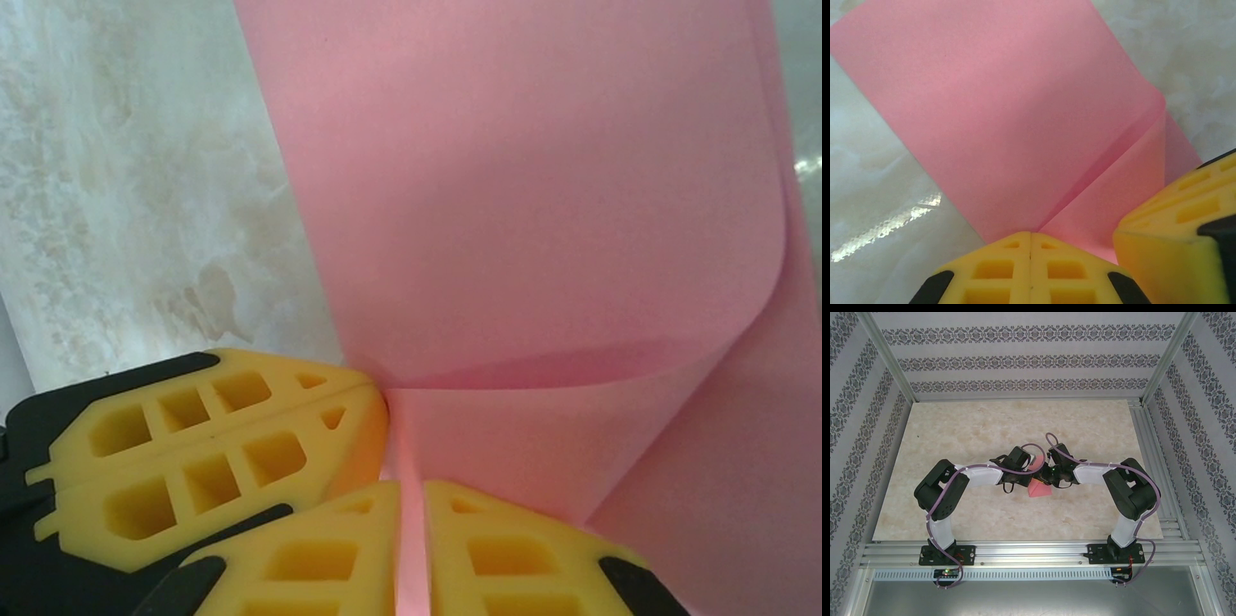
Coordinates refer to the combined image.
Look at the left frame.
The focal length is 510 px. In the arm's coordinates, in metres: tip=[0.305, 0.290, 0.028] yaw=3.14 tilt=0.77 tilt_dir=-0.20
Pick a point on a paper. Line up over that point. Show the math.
Paper: pixel (540, 205)
Going straight down, the gripper lands at: (467, 466)
Gap right in the image ≈ 0.012 m
Gap up in the image ≈ 0.054 m
Image right, in the arm's axes = (cos(yaw), sin(yaw)) = (cos(3.14), sin(3.14)) = (-1.000, 0.002)
Image up, in the arm's axes = (-sin(yaw), cos(yaw)) = (-0.002, -1.000)
Move = gap right × image right + gap up × image up = 0.012 × (-1.000, 0.002) + 0.054 × (-0.002, -1.000) = (-0.012, -0.054) m
New position = tip + move = (0.305, 0.290) + (-0.012, -0.054) = (0.293, 0.236) m
Distance to move = √((-0.012)² + (-0.054)²) = 0.055 m
Lined up to begin with (within 0.02 m)? 0.055 ≥ 0.02, so no
